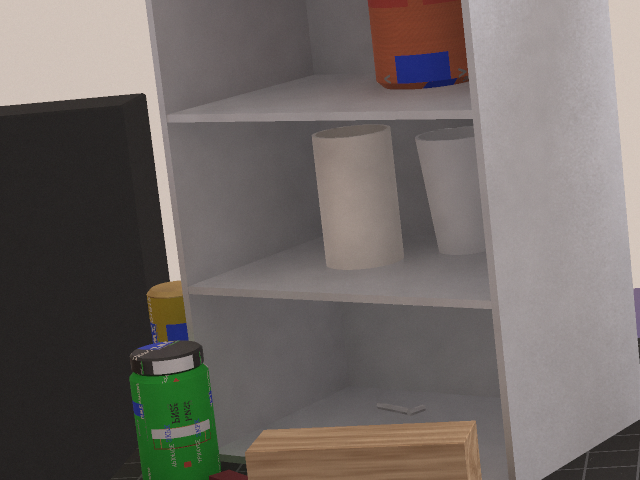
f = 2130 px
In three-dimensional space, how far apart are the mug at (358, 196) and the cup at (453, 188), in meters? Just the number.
0.08
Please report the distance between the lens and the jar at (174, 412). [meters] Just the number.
1.72
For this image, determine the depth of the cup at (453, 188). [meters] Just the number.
1.77
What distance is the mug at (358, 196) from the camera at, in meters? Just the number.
1.77
